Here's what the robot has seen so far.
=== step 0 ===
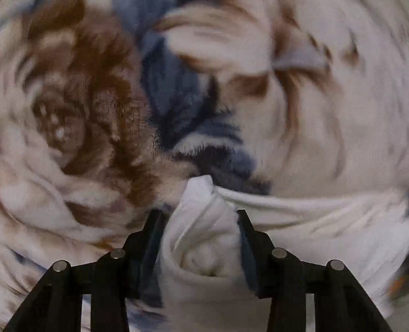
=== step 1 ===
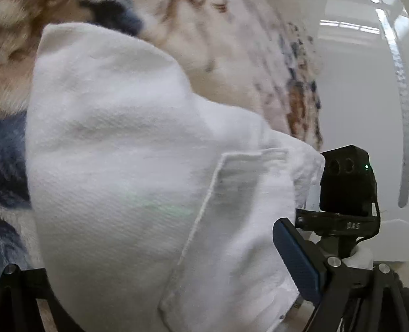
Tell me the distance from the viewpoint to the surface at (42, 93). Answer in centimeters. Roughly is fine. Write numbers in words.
Six centimetres.
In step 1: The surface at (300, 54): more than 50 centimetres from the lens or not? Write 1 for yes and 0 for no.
0
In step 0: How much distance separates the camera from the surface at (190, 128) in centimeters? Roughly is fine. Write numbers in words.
Eleven centimetres.
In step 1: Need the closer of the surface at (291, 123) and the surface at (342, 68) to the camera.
The surface at (291, 123).
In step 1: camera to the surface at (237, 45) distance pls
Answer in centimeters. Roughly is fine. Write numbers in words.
Seventeen centimetres.
